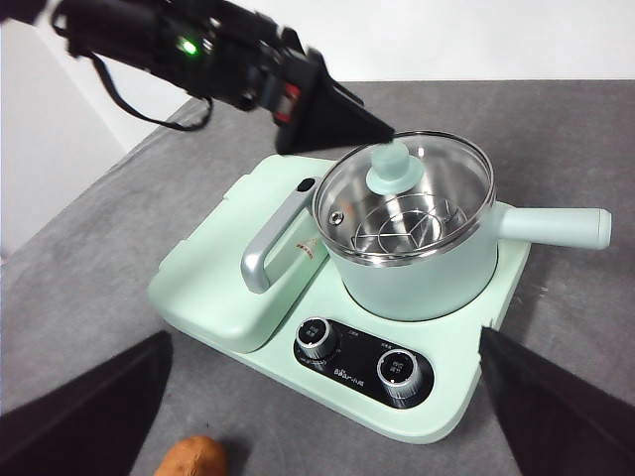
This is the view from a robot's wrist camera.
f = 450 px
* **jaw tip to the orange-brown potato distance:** 329 millimetres
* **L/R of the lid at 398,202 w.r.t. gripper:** right
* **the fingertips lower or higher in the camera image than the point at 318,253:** lower
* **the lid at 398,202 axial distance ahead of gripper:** 265 millimetres
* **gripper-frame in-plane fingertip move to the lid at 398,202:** 62 millimetres to the right / 40 millimetres down
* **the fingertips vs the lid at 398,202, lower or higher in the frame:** lower
